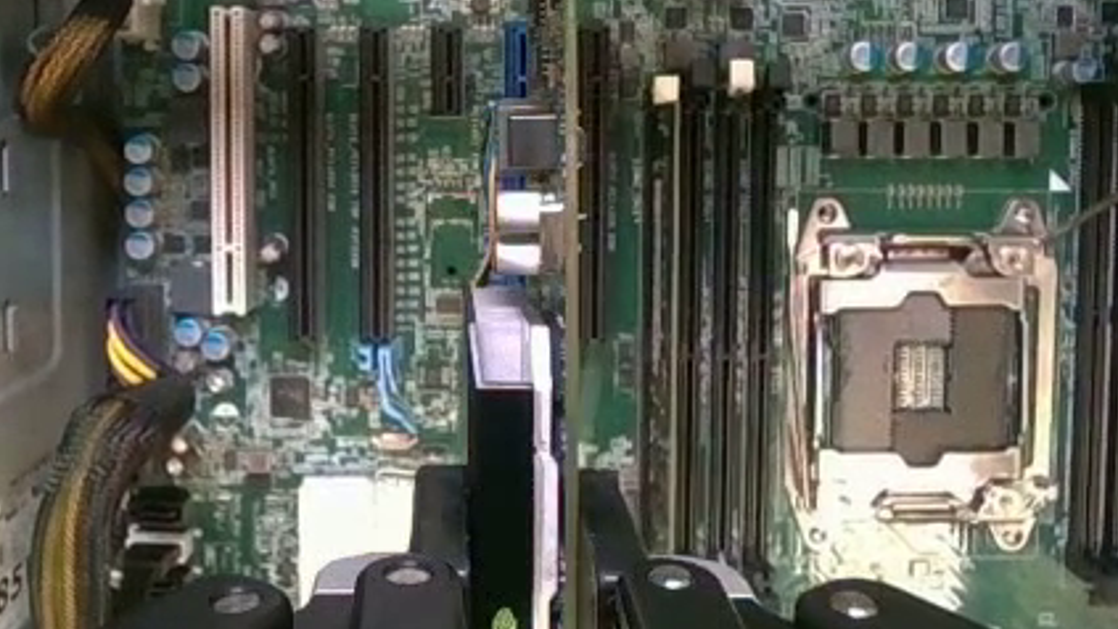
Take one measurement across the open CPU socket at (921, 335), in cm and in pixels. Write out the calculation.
Physical size ≈ 8.2 cm
Edge pixels: (919, 520), (923, 235)
Apparent size = √((923 − 919)² + (520 − 235)²) = 285 px
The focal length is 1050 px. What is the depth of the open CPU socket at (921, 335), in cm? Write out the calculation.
Depth = focal length × physical size / apparent size = 1050 × 8.2 / 285 = 30.2 cm
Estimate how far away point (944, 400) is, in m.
0.297
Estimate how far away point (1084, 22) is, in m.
0.291
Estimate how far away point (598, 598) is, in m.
0.117
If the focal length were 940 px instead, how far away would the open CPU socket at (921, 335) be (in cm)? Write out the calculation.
Depth = focal length × physical size / apparent size = 940 × 8.2 / 285 = 27.0 cm
